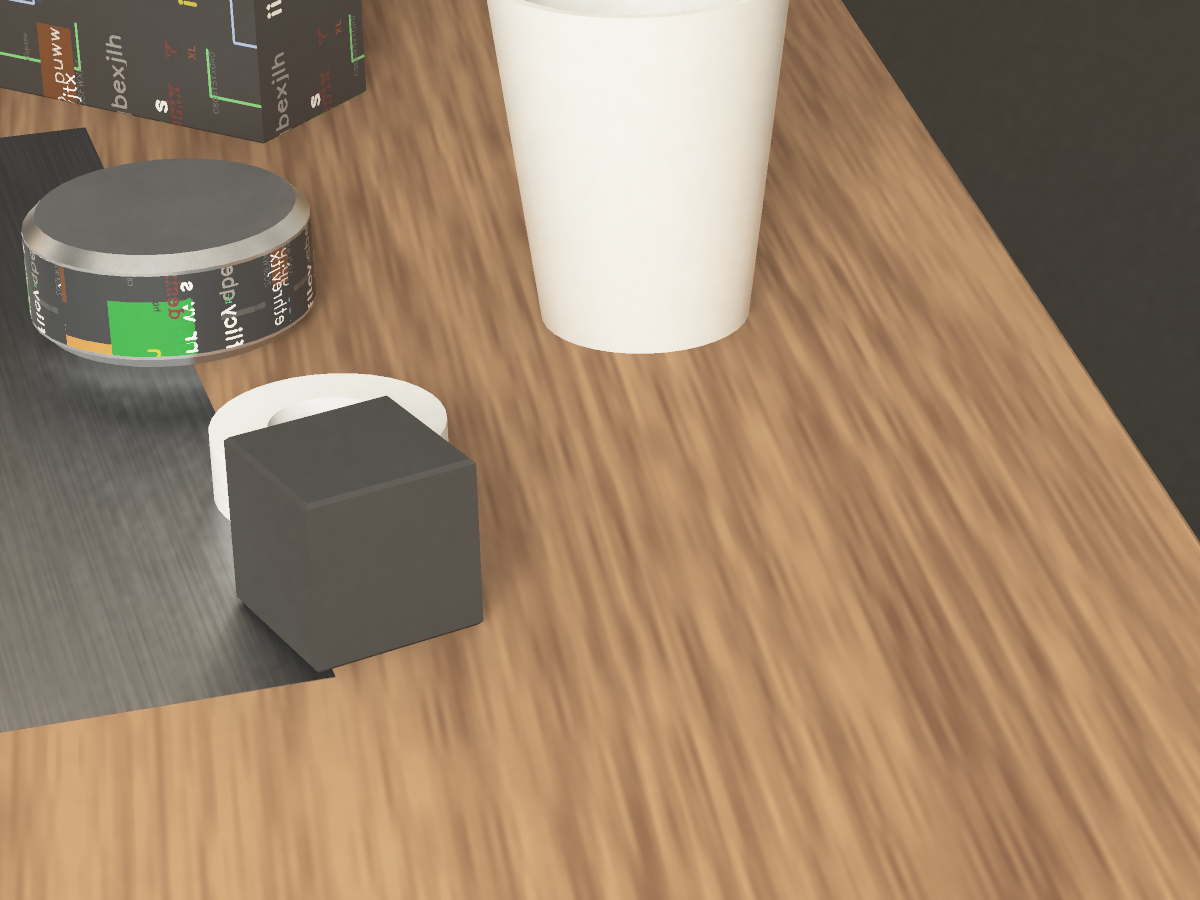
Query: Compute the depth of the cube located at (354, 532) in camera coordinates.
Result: Estimated at 0.803 m.
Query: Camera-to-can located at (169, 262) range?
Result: Its depth is about 0.962 m.
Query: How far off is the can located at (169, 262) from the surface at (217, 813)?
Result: It's about 0.247 m.
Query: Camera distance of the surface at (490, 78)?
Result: Estimated at 1.195 m.
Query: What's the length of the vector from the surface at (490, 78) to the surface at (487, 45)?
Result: 0.036 m
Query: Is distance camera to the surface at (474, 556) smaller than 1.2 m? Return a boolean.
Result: true
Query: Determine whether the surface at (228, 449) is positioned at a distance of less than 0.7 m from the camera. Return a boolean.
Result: false
